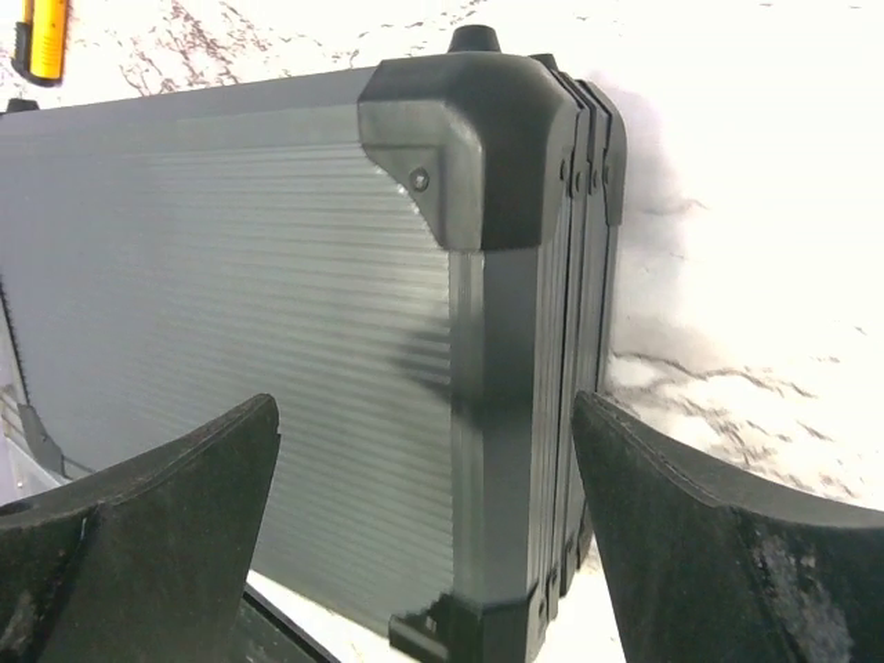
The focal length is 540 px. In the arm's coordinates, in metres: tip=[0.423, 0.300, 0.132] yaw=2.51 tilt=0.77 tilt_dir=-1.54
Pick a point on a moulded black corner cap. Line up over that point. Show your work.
Moulded black corner cap: at (471, 130)
Where the gripper would land: (448, 391)
Gap right in the picture ≈ 0.010 m
Gap up in the picture ≈ 0.071 m
Picture right, in the arm's axes = (cos(yaw), sin(yaw)) = (cos(2.51), sin(2.51)) = (-0.807, 0.590)
Picture up, in the arm's axes = (-sin(yaw), cos(yaw)) = (-0.590, -0.807)
Move = gap right × picture right + gap up × picture up = 0.010 × (-0.807, 0.590) + 0.071 × (-0.590, -0.807) = (-0.050, -0.051) m
New position = tip + move = (0.423, 0.300) + (-0.050, -0.051) = (0.373, 0.249) m
Distance to move = √((-0.050)² + (-0.051)²) = 0.071 m
Lined up before moving (within 0.02 m)? 0.071 ≥ 0.02, so no
